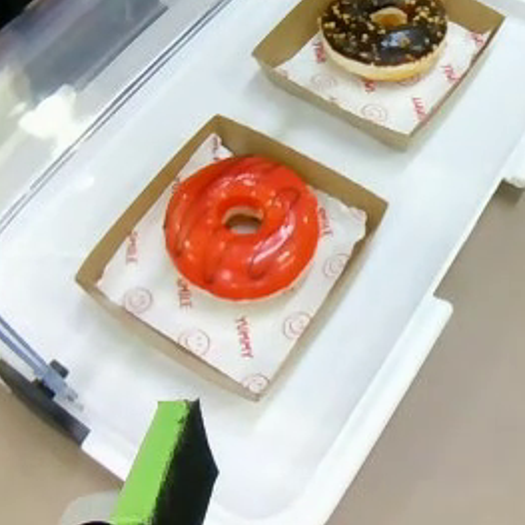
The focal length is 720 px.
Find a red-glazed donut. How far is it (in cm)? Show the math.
Position in the image: (236, 266)
Endpoints: (164, 228), (318, 228)
Size in the image = 318 − 164 = 154 px
Physical size ≈ 9.1 cm
Depth = focal length × physical size ÷ size in the image = 720 × 9.1 ÷ 154 = 42.5 cm
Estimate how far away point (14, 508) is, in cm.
35.7
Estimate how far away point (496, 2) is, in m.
0.56
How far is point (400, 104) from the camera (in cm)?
50.9
